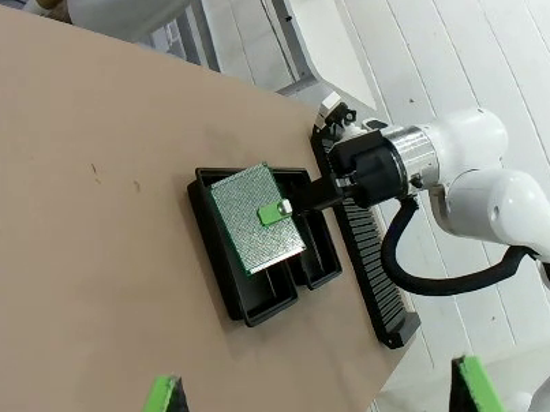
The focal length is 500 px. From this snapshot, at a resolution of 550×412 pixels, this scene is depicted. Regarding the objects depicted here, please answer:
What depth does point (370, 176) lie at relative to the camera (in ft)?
1.938

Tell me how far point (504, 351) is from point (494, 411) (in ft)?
6.913

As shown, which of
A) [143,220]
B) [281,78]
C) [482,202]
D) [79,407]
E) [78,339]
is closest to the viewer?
[79,407]

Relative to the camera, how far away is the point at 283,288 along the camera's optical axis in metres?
0.655

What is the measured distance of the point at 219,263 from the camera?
22.10 inches

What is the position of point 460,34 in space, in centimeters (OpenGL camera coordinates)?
(80.5, 77.1, -199.3)

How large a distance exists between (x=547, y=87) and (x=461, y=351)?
1.214m

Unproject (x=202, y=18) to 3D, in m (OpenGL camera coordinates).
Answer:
(-0.423, 1.050, -2.628)

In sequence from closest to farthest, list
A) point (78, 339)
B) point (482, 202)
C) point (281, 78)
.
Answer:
point (78, 339), point (482, 202), point (281, 78)

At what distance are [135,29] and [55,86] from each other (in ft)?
3.357

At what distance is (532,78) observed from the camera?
6.086 feet

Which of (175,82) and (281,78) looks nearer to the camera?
(175,82)

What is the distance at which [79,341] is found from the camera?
0.372 meters

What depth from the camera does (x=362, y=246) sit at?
96.8cm

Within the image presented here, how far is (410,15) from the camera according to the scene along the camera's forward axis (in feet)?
6.868

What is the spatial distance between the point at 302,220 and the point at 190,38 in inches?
82.27

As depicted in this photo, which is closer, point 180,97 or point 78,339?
point 78,339

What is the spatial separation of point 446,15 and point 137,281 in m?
2.028

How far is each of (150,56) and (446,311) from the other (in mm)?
1820

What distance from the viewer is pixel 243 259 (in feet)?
1.866

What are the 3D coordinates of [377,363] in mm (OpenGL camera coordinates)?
(188, -295, -877)

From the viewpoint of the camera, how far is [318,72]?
1255 mm

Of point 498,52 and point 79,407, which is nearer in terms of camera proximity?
point 79,407
